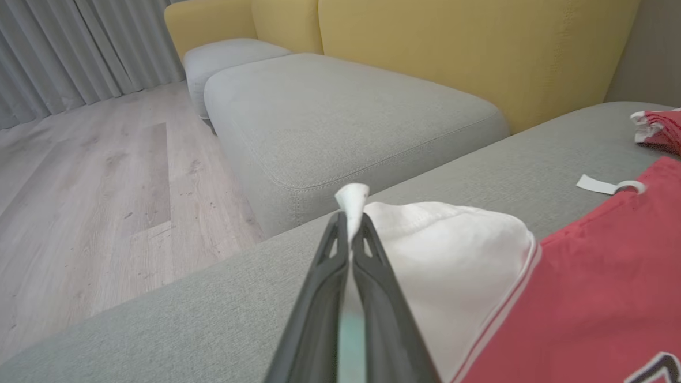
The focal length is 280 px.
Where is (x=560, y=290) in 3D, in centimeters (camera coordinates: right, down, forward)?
(15.6, 7.0, 18.8)

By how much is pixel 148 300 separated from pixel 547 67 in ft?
2.551

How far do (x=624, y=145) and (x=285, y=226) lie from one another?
0.507 metres

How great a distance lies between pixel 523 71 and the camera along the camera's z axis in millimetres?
599

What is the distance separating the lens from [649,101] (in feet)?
2.052

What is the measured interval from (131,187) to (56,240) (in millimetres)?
328

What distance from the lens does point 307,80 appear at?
0.860 meters

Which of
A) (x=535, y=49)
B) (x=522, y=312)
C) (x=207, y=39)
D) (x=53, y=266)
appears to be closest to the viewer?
(x=522, y=312)

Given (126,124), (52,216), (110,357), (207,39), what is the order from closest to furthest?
(110,357) → (52,216) → (126,124) → (207,39)

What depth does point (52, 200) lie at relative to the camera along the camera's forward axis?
1.222 m

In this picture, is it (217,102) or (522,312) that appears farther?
(217,102)

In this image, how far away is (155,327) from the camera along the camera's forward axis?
0.802 ft

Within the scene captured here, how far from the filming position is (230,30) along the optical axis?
7.464 feet

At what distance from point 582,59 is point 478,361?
679 millimetres

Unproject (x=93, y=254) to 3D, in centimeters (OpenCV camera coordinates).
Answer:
(-79.4, 20.1, 89.7)

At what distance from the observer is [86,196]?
1.207m

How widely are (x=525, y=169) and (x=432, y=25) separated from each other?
2.002 feet

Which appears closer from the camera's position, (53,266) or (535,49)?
(535,49)

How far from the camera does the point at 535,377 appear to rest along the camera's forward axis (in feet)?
0.498

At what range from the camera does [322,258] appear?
84 mm

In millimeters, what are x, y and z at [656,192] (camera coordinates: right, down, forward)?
(313, 1, 254)

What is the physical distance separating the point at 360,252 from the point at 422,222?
0.053 meters
